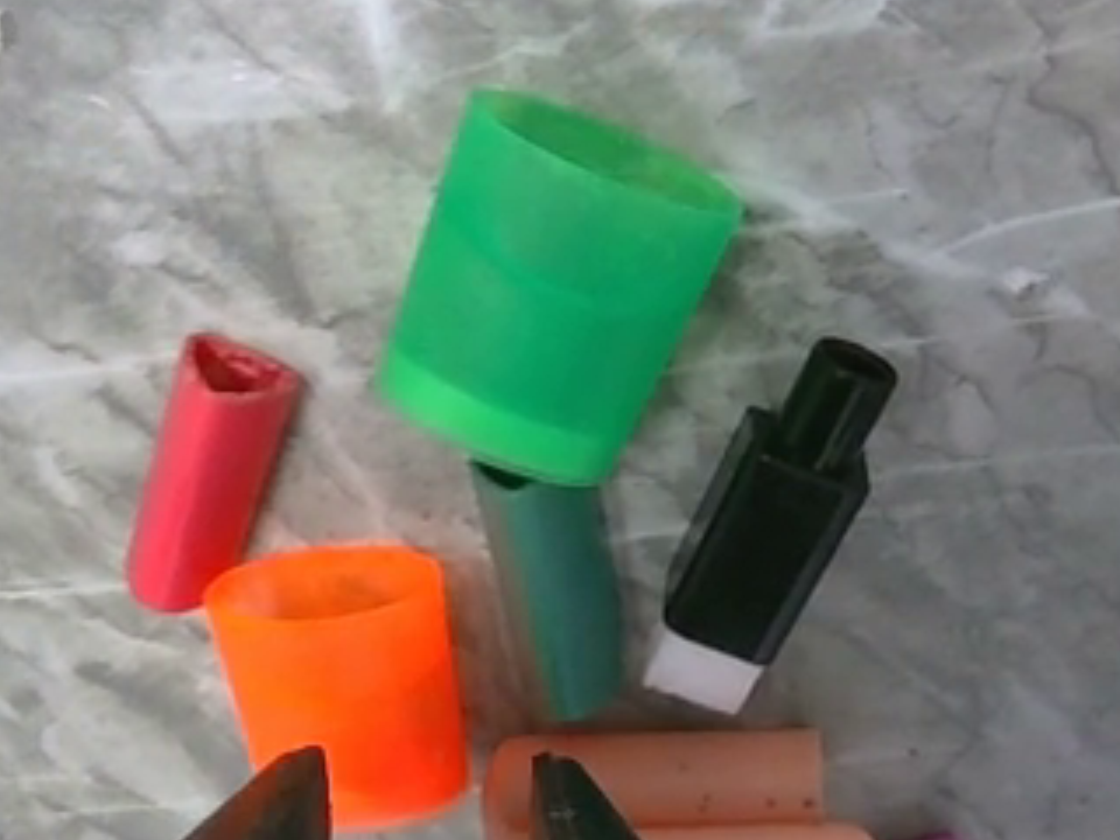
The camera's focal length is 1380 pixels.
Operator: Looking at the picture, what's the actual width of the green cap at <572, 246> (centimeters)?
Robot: 2.5 cm.
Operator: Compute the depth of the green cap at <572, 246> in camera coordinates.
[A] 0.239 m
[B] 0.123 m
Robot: [B] 0.123 m
